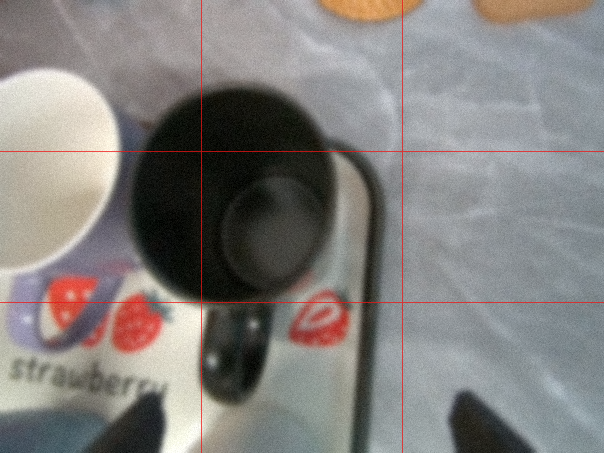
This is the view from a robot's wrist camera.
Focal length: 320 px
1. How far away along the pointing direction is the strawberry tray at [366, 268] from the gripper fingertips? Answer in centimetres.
9.8 centimetres
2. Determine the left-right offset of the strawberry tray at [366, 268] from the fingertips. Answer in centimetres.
3.5 centimetres right
